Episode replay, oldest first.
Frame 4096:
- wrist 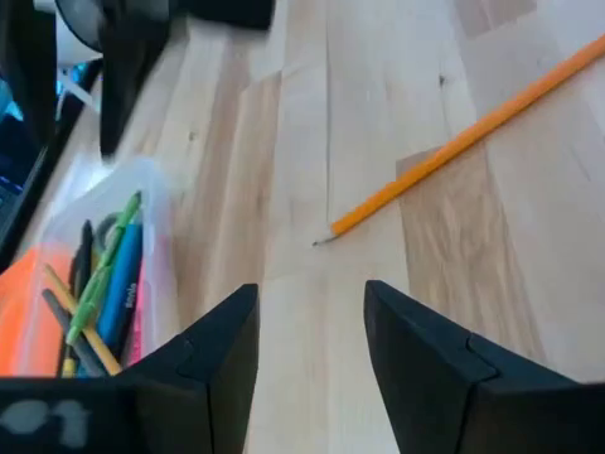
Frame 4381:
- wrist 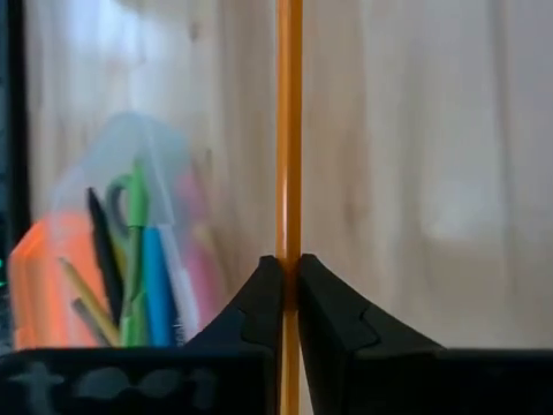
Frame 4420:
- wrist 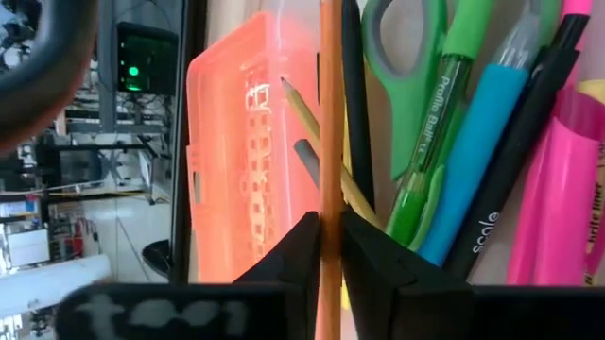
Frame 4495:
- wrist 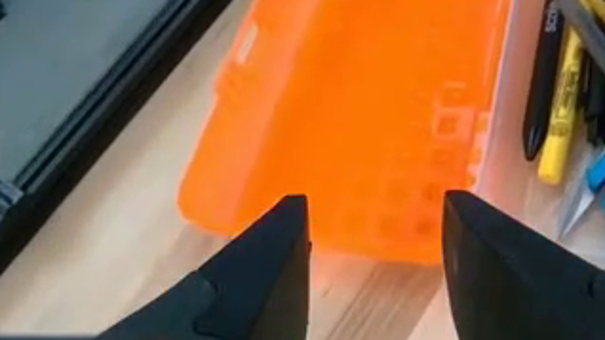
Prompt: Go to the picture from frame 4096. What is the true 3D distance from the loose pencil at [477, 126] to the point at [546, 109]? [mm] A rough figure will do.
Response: about 31 mm

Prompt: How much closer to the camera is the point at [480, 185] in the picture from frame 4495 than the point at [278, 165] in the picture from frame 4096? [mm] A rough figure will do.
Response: 73 mm

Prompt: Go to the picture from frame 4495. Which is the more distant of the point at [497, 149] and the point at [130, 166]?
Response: the point at [130, 166]

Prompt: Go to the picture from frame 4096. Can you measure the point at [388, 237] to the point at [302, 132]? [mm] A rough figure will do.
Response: about 118 mm

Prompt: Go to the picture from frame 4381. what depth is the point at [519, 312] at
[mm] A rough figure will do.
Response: about 114 mm

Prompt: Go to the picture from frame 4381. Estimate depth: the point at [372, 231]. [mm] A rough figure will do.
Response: about 144 mm

